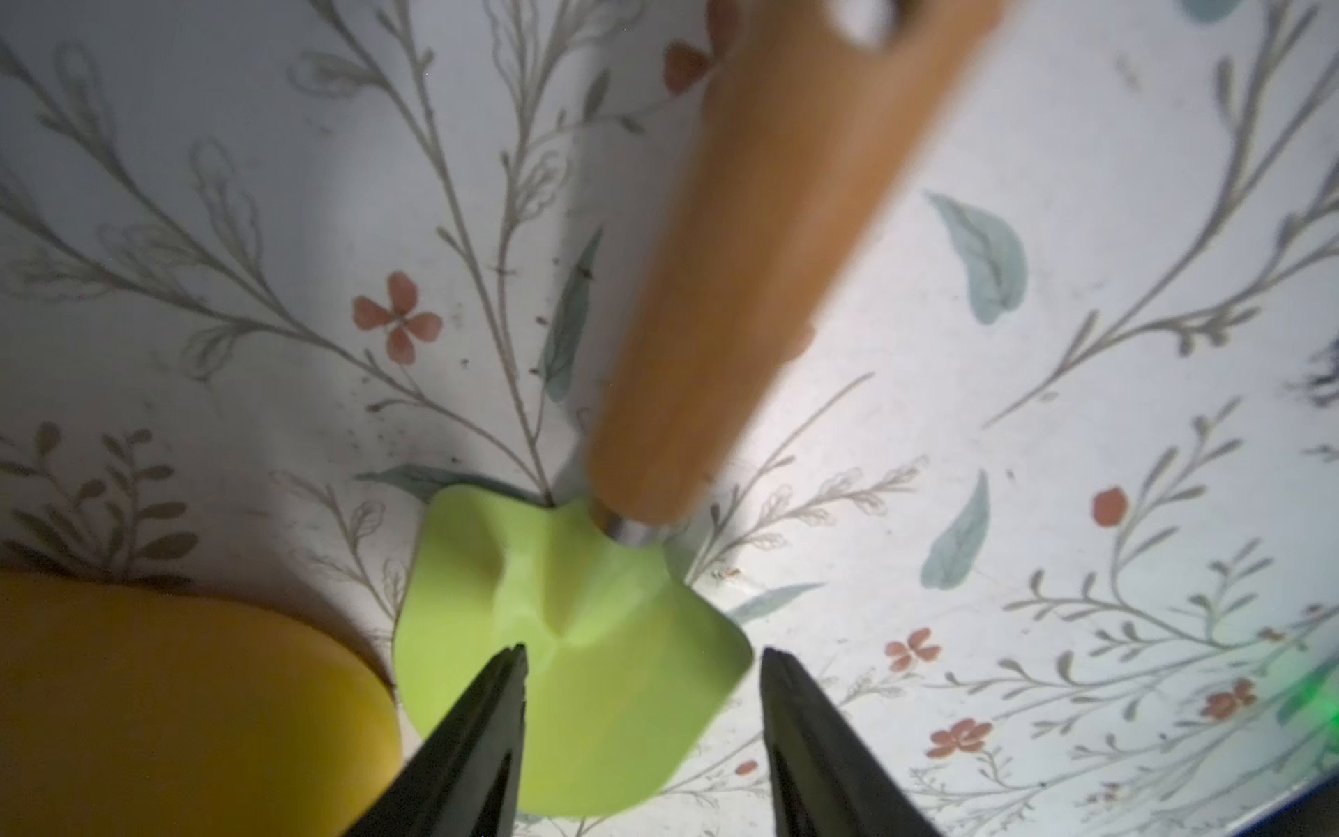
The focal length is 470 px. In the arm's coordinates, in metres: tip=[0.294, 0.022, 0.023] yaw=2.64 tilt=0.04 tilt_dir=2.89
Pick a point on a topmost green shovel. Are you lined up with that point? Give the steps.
Topmost green shovel: pixel (527, 570)
Going straight down, the gripper lands at: (649, 601)
Offset right in the picture ≈ -0.026 m
Offset up in the picture ≈ 0.016 m
Picture right, in the arm's axes = (cos(yaw), sin(yaw)) = (cos(2.64), sin(2.64)) = (-0.877, 0.481)
Picture up, in the arm's axes = (-sin(yaw), cos(yaw)) = (-0.481, -0.877)
Move = offset right * picture right + offset up * picture up = -0.026 * (-0.877, 0.481) + 0.016 * (-0.481, -0.877) = (0.015, -0.027) m
New position = tip + move = (0.294, 0.022) + (0.015, -0.027) = (0.309, -0.005) m
Distance to move = sqrt(0.015^2 + (-0.027)^2) = 0.031 m
Lined up (within 0.02 m)? 0.031 >= 0.02, so no
